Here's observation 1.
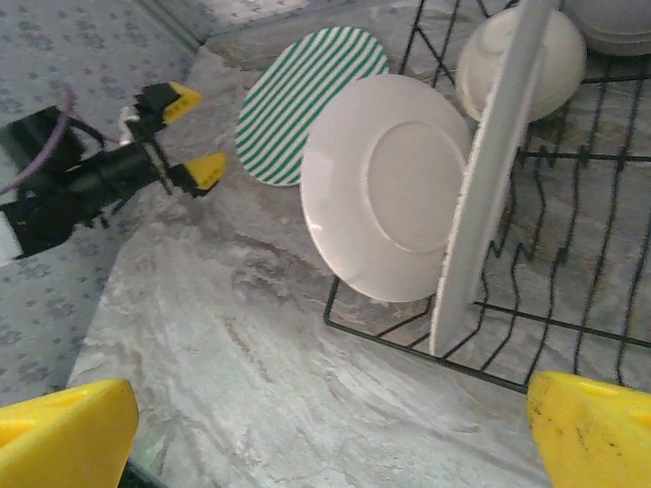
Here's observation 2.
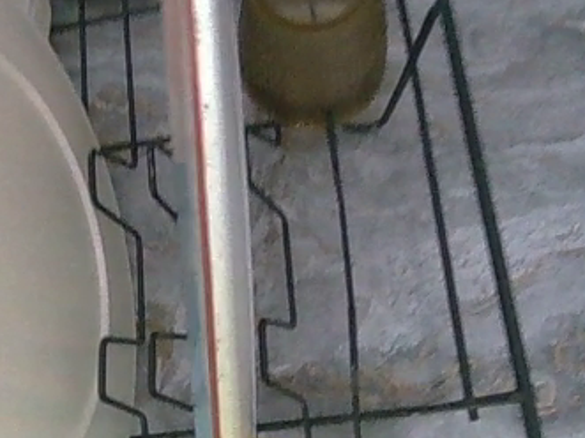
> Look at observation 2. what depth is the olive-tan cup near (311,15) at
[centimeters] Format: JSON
{"value_cm": 27.9}
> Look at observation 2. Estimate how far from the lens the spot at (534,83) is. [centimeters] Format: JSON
{"value_cm": 37.0}
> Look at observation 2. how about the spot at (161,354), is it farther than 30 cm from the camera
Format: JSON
{"value": true}
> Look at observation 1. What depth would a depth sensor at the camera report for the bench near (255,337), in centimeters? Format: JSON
{"value_cm": 49.8}
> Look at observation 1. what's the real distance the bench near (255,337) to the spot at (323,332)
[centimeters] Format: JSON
{"value_cm": 10.0}
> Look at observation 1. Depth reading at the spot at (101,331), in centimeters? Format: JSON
{"value_cm": 67.1}
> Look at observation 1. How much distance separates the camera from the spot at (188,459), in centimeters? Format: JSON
{"value_cm": 49.4}
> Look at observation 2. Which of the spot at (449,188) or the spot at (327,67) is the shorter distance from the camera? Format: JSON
{"value": "spot at (327,67)"}
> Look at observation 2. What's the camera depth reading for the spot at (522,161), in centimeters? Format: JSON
{"value_cm": 36.1}
